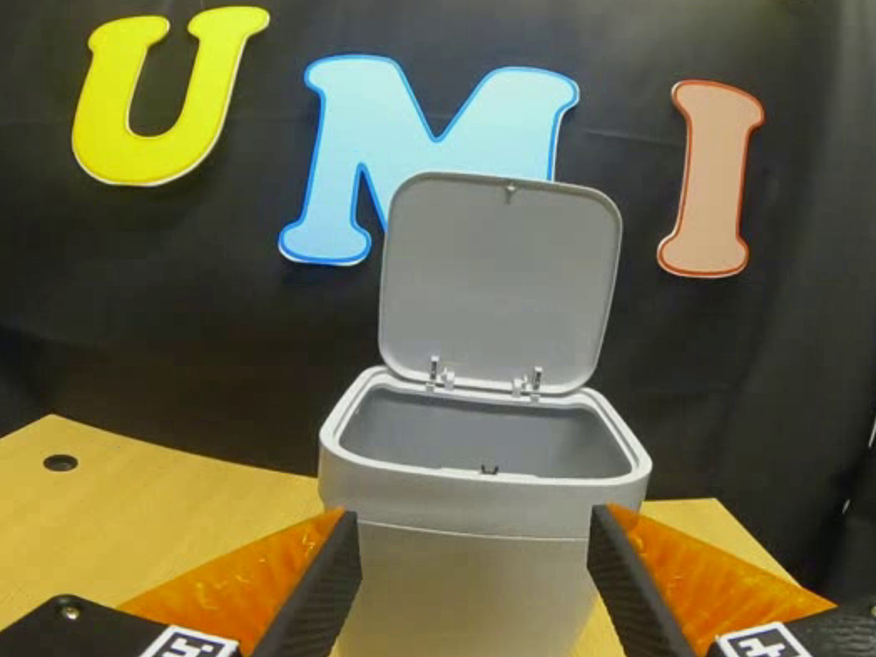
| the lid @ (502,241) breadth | 188 millimeters. |
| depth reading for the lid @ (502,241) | 421 millimeters. |
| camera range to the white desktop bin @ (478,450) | 447 millimeters. |
